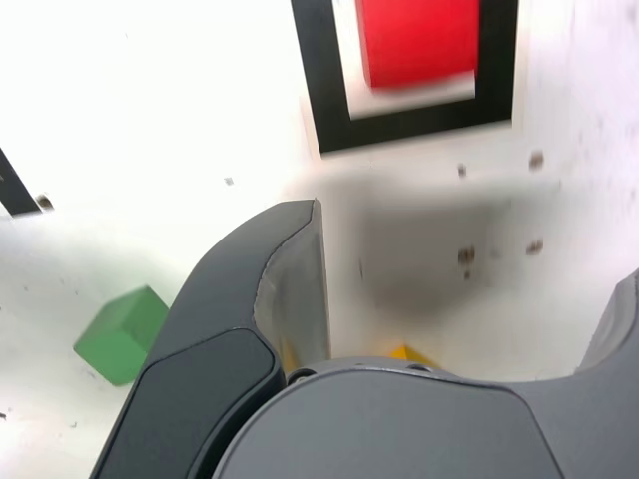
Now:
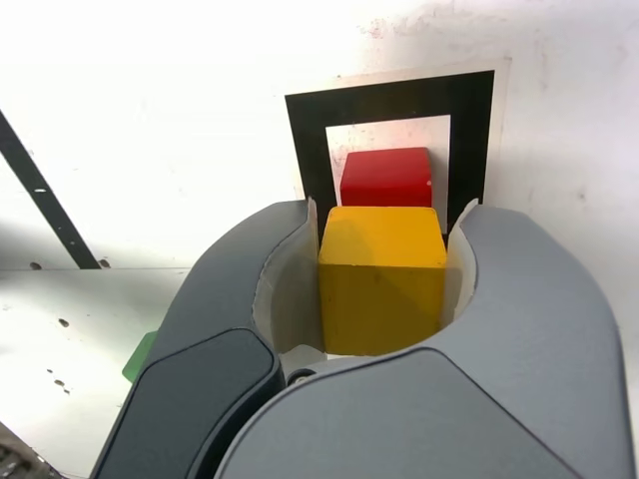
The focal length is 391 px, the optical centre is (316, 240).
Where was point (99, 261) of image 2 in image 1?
[37, 201]
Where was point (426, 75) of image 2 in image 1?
out of view
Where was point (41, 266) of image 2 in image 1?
out of view
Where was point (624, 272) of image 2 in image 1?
out of view
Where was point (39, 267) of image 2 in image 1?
out of view
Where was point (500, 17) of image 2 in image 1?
out of view
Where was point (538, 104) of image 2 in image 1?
out of view
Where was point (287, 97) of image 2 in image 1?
out of view
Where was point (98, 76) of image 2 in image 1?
out of view
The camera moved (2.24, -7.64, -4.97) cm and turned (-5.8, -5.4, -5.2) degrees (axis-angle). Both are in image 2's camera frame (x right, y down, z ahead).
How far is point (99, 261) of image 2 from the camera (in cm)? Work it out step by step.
Same point in image 1: (37, 201)
Lens distortion: small
Without the rotation = (37, 201) rotated by (5.8, 5.4, 5.2) degrees = (91, 141)
Disparity in y = 141 - 261 = -120 px
Pixels from centre = 141 - 240 = -99 px
Depth = (focal length * move down - pixels from centre * move ahead) / disparity = (391 * (-7.64) - (-99) * (-4.97)) / (-120) = (-2987.24 - 492.03) / (-120) = -3479.27 / (-120) = 29.0 cm
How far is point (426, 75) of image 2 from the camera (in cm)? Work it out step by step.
Same point in image 1: out of view, so can't triangulate
Estimated depth ≈ 17.8 cm
